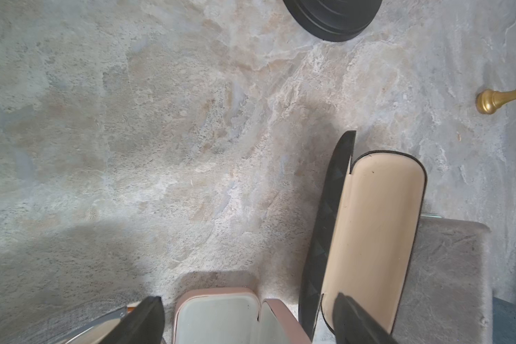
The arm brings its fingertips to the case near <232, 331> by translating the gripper one inch to the left, four inches down and two inches forward.
